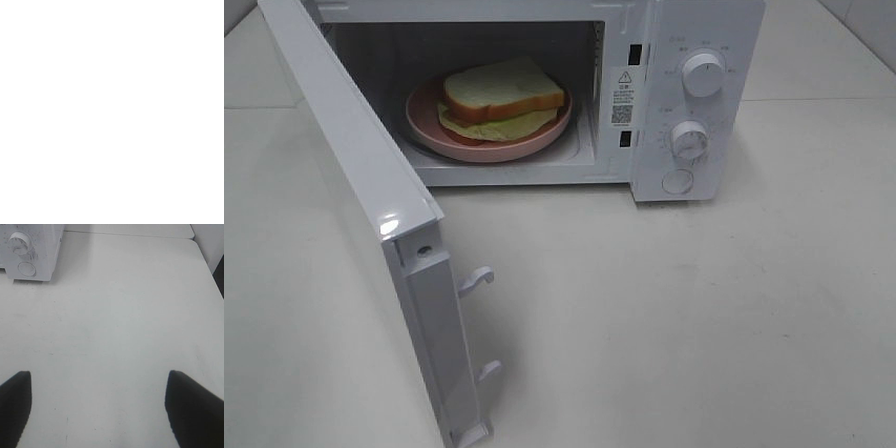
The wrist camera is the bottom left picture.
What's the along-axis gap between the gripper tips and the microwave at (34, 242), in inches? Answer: 14.4 inches
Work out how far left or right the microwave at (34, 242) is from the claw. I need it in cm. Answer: left by 11.4 centimetres
